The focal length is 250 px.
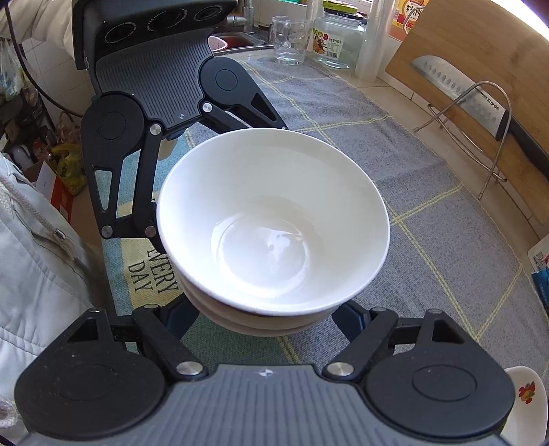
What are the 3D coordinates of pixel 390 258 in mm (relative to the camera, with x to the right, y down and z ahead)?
(112, 21, 209)

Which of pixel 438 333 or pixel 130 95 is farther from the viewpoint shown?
pixel 130 95

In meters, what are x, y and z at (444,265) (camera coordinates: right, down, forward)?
(0.177, 0.029, 0.208)

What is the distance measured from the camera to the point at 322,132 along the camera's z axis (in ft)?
0.979

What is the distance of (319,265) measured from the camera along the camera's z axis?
5.38 inches

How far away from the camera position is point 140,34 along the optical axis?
0.098 meters

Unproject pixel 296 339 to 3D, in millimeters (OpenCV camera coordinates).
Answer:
(22, 74, 171)

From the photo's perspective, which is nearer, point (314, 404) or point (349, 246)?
point (314, 404)

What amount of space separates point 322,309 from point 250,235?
7.2 cm

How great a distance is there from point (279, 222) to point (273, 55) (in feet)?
1.578

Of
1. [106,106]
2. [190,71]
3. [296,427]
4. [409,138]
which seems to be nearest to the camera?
[296,427]

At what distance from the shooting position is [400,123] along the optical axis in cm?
33.7

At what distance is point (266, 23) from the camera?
66.3cm

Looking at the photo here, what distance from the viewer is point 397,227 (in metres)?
0.228

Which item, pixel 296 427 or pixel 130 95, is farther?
pixel 130 95

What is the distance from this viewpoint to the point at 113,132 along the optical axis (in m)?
0.122

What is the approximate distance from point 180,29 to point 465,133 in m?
0.375

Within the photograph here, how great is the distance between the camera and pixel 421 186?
0.263m

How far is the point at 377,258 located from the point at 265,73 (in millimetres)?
411

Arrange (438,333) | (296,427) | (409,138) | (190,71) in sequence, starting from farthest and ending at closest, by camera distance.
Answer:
(409,138)
(190,71)
(438,333)
(296,427)

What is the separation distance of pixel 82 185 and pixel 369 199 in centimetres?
170.7

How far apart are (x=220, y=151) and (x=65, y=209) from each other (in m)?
1.530

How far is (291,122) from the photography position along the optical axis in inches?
11.99
